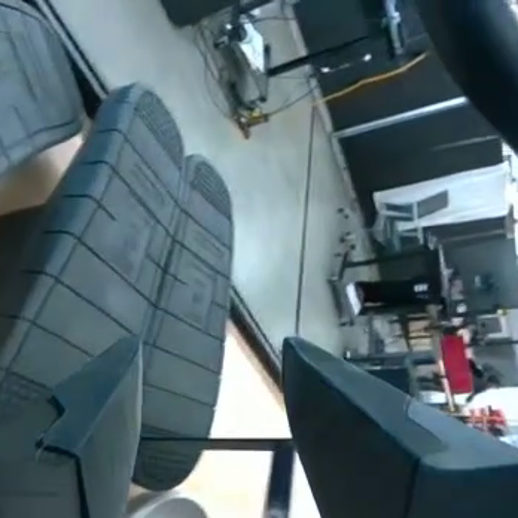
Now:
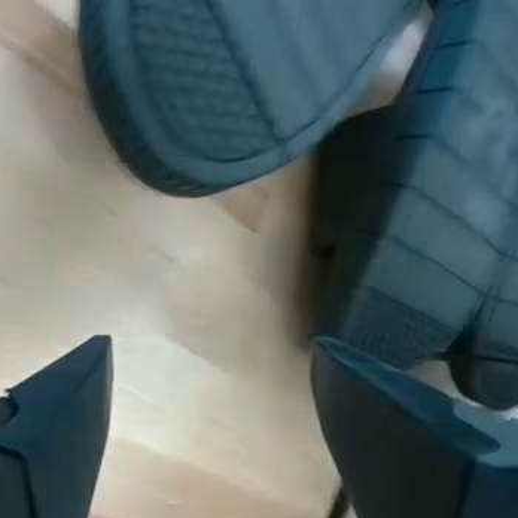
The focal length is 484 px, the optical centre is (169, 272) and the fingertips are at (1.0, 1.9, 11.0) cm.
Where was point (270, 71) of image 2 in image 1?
out of view
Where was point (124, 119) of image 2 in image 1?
out of view
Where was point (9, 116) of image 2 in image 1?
out of view
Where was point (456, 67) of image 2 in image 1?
[91, 180]
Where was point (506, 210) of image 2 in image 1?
[145, 305]
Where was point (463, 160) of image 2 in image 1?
[102, 257]
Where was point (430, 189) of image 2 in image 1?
[69, 279]
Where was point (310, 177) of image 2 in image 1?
out of view
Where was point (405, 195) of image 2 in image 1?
[43, 282]
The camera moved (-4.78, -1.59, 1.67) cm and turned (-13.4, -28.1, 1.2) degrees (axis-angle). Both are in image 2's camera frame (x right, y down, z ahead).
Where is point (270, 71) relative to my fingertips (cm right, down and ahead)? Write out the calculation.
Match in image 1: out of view, so can't triangulate
Depth ≈ 14.8 cm
Right of the camera = (x − centre x) × depth / focal length = (270 − 169) × 14.8 / 484 = 3.1 cm
Down from the camera = (y − centre y) × depth / focal length = (71 − 272) × 14.8 / 484 = -6.1 cm
From the fingertips = (right, down, depth) − fingertips = (3.1, -6.1, 14.8) − (1.0, 1.9, 11.0) = (2.1, -8.0, 3.8) cm
If I closed now, would that point be between the fingertips? no
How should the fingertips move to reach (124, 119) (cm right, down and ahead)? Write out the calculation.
Match in image 1: out of view, so can't triangulate
Depth ≈ 13.0 cm
Right of the camera = (x − centre x) × depth / focal length = (124 − 169) × 13.0 / 484 = -1.2 cm
Down from the camera = (y − centre y) × depth / focal length = (119 − 272) × 13.0 / 484 = -4.1 cm
From the fingertips = (right, down, depth) − fingertips = (-1.2, -4.1, 13.0) − (1.0, 1.9, 11.0) = (-2.2, -6.0, 2.0) cm
If I closed now, would that point be between the fingertips? no
